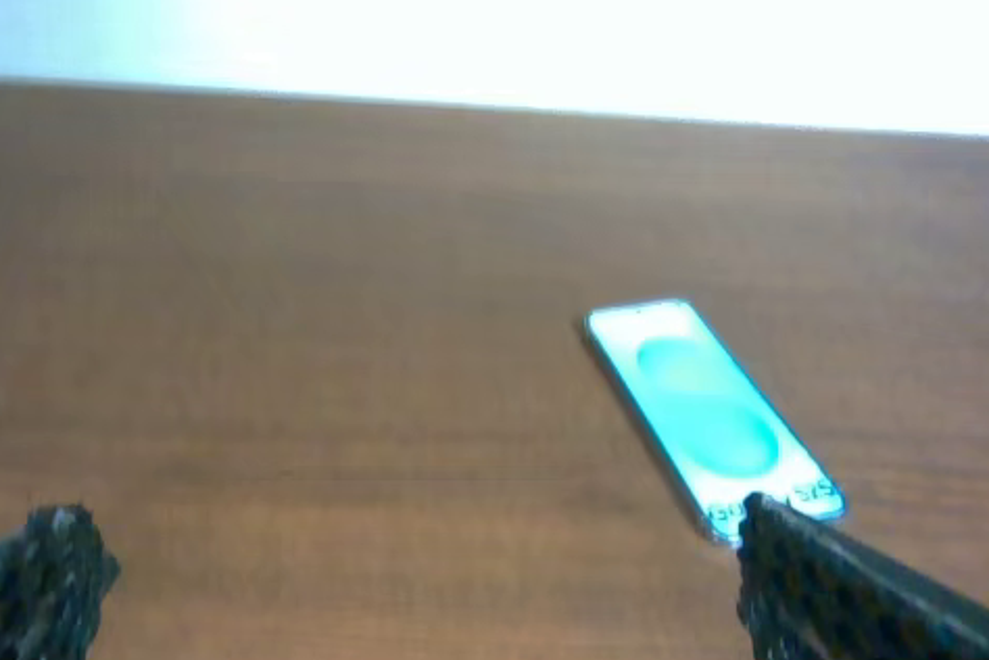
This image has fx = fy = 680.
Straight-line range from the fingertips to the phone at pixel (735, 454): 27.3 centimeters.
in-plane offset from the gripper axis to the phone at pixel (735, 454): Right by 14.6 centimeters and down by 13.5 centimeters.
